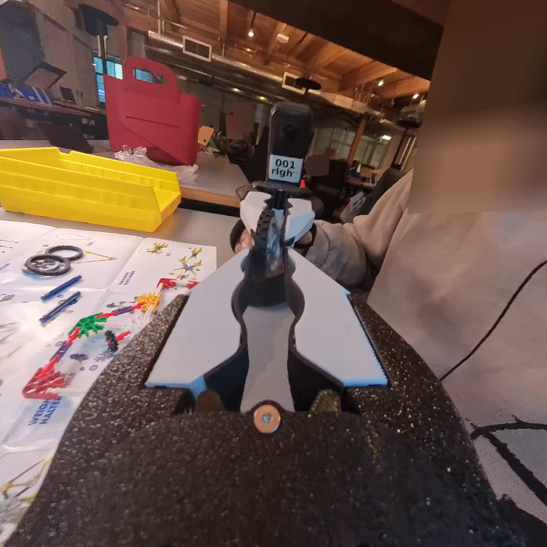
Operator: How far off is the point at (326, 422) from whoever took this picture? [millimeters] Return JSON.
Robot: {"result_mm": 52}
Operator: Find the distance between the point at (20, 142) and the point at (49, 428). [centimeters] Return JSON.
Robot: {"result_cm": 98.9}
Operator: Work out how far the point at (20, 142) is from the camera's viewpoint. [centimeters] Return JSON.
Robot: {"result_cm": 72.2}
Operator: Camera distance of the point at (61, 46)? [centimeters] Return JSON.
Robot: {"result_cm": 387.1}
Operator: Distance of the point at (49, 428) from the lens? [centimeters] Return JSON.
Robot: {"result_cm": 17.0}
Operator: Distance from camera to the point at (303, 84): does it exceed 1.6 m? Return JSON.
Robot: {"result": true}
